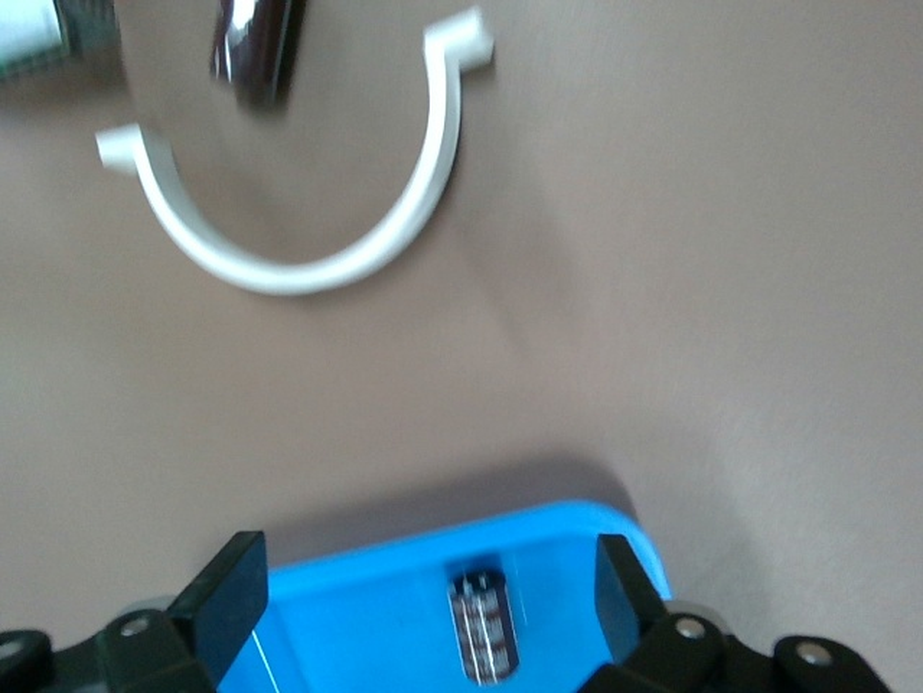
> L/R offset to the blue tray near (356, 621) from the tips? Give it in centimetres.
5 centimetres to the left.
> How far must I push the gripper forward so the fingertips line up with the blue tray near (356, 621)? Give it in centimetres.
About 14 centimetres.
> In the wrist-mounted camera's picture, how far above or below the tool's aim does the blue tray near (356, 621) appear? Give it in centimetres.
Go 10 centimetres down.
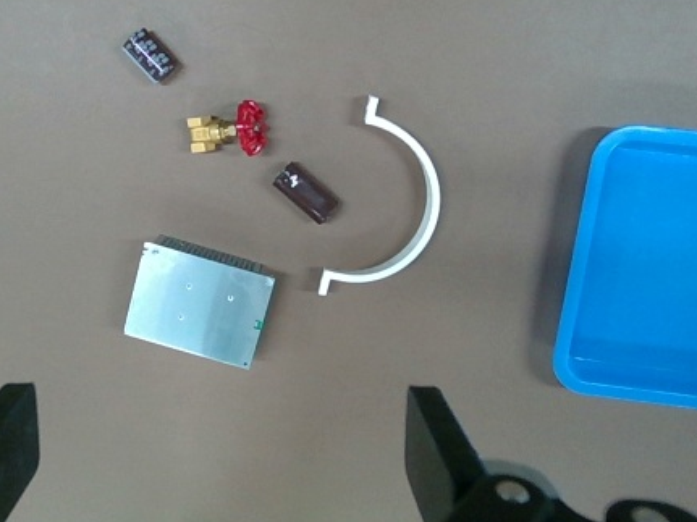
> L/R offset to the dark brown capacitor near (296, 183) from the tips? Give it in centimetres.
4 centimetres to the right.
> How far must I push the gripper forward so the fingertips line up with the red valve near (249, 123)? Give it in centimetres.
About 42 centimetres.
> In the wrist-mounted camera's picture, how far above or below the tool's aim does the red valve near (249, 123) appear? Give it in centimetres.
Go 8 centimetres up.
